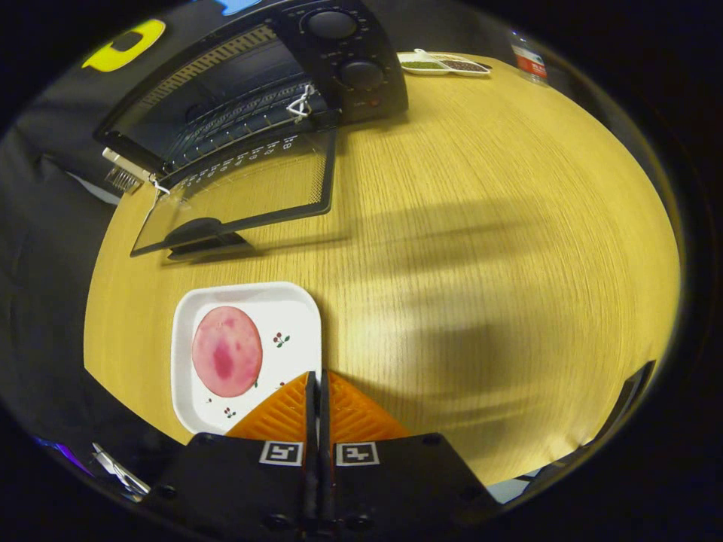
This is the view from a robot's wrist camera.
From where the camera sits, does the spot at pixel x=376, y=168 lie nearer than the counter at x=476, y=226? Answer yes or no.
no

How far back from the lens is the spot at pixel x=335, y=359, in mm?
~154 millimeters

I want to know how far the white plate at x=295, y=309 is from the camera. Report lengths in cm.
~16.7 centimeters

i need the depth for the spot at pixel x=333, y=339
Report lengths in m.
~0.158 meters

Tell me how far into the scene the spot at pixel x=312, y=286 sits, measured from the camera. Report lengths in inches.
~6.8 inches

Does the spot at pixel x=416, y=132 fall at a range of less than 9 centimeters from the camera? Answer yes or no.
no

